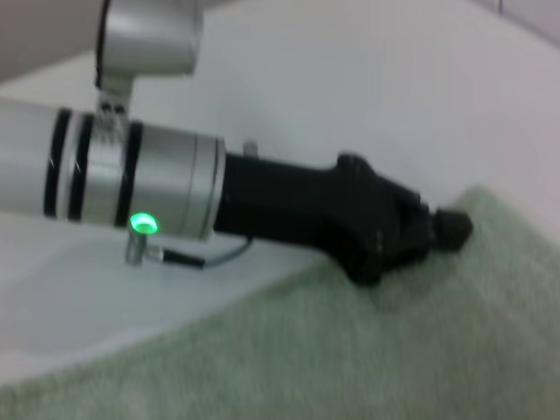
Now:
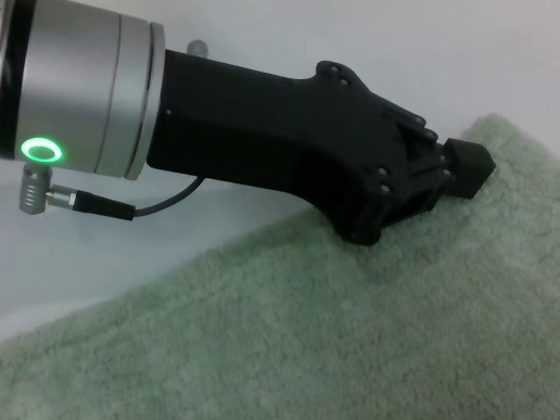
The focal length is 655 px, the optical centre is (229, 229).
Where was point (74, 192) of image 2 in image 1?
[162, 250]
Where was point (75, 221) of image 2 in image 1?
[161, 270]
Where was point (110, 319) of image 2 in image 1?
[189, 339]
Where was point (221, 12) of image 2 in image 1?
[273, 103]
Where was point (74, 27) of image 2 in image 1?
[165, 143]
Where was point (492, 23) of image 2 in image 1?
[488, 106]
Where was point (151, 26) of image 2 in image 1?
[216, 141]
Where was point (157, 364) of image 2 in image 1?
[222, 369]
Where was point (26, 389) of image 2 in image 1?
[133, 386]
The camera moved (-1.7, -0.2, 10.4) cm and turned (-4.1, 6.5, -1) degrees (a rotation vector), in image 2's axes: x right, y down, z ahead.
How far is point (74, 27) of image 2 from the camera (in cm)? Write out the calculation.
Match in image 1: (165, 143)
Lens distortion: small
With the camera's turn undone = (165, 143) rotated by (4.1, -6.5, 1) degrees = (90, 91)
Shift in y = 91 - 27 = 64 px
Pixels from centre = 91 - 229 = -138 px
Depth = (focal length × move down - pixels from centre × move ahead) / shift = (655 × (-0.2) - (-138) × 10.4) / 64 = (-131 - (-1435.2)) / 64 = 1304.2 / 64 = 20.4 cm
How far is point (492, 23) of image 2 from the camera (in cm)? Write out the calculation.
Match in image 1: (488, 106)
Lens distortion: small
With the camera's turn undone = (488, 106) rotated by (4.1, -6.5, 1) degrees = (411, 66)
Shift in x = 411 - 492 = -81 px
Pixels from centre = 411 - 229 = 182 px
Depth = (focal length × move right - pixels from centre × move ahead) / shift = (655 × (-1.7) - 182 × 10.4) / (-81) = (-1113.5 - 1892.8) / (-81) = -3006.3 / (-81) = 37.1 cm
